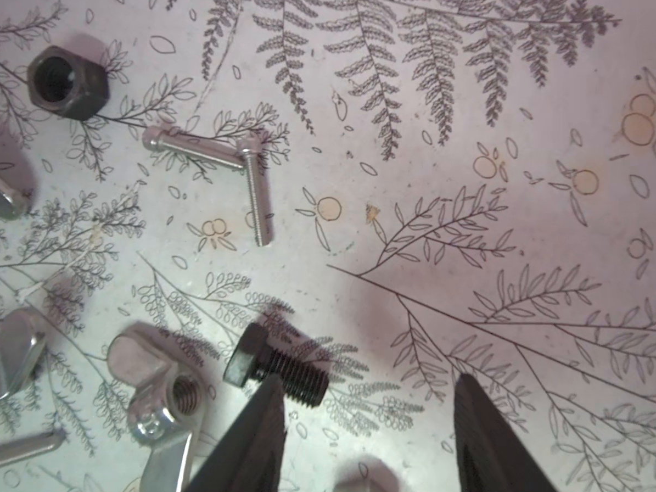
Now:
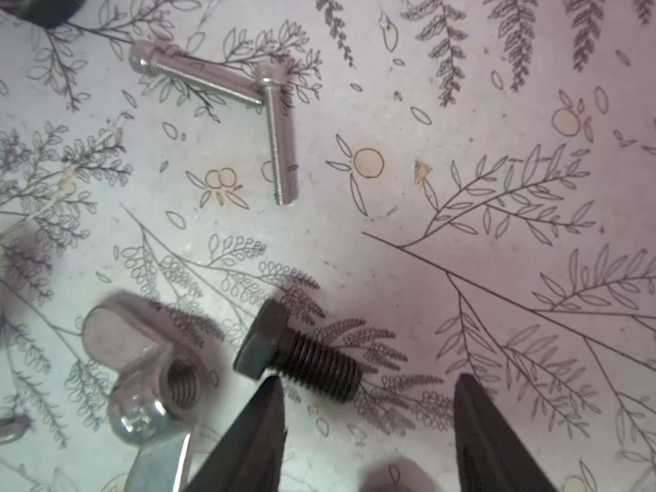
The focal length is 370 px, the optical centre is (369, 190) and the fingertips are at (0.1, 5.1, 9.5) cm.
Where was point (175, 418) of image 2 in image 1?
[180, 422]
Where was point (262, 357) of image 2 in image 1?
[243, 371]
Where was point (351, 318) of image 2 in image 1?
[321, 336]
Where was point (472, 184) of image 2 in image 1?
[413, 221]
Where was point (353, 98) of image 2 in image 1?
[314, 158]
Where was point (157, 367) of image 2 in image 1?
[165, 381]
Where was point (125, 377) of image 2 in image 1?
[140, 391]
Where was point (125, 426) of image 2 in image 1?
[140, 430]
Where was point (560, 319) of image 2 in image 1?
[493, 329]
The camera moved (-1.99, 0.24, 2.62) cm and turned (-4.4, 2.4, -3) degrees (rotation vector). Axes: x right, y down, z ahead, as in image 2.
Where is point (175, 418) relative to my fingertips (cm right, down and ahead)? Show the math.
In image 1: (180, 422)
Lens distortion: small, but non-square pixels can throw off triangulation
Estimated depth ~ 9.5 cm
Right of the camera ~ -5.0 cm
Down from the camera ~ 5.4 cm
From the fingertips = (right, down, depth) - fingertips = (-5.0, 5.4, 9.5) - (0.1, 5.1, 9.5) = (-5.1, 0.3, 0.0) cm
Between the fingers? no
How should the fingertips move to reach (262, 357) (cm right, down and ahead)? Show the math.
In image 1: (243, 371)
Lens distortion: small
Corrected for the turn = (243, 371) rotated by (4.4, -2.4, 3) degrees = (221, 332)
Shift in x = 221 - 262 = -41 px
Pixels from centre = 221 - 369 = -148 px
Depth = (focal length * move right - pixels from centre * move ahead) / shift = (370 * (-1.99) - (-148) * 2.62) / (-41) = (-736.3 - (-387.76)) / (-41) = -348.54 / (-41) = 8.5 cm
Right of the camera ~ -2.5 cm
Down from the camera ~ 3.6 cm
From the fingertips = (right, down, depth) - fingertips = (-2.5, 3.6, 8.5) - (0.1, 5.1, 9.5) = (-2.6, -1.5, -1.0) cm
Between the fingers? maybe
